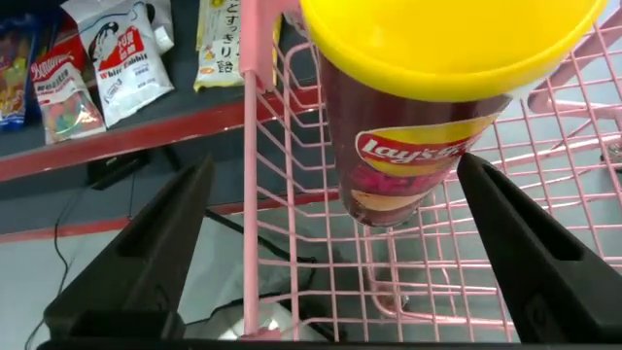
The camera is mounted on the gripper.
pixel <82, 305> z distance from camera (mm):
65
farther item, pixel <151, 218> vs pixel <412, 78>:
pixel <151, 218>
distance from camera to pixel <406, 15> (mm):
69
